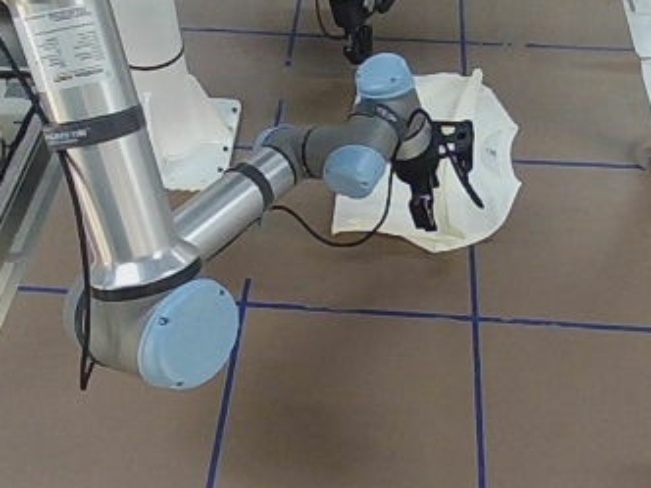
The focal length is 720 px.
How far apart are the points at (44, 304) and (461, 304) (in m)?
0.721
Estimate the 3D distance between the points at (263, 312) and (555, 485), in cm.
54.5
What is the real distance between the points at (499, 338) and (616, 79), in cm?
78.9
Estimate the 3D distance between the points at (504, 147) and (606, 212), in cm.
24.5
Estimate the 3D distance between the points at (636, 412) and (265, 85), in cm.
103.3
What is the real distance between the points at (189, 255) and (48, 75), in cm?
20.4
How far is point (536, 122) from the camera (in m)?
1.525
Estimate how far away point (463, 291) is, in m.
1.268
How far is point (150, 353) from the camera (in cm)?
70.8
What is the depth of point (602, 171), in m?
1.449
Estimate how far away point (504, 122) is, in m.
1.519
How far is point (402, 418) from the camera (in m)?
1.125
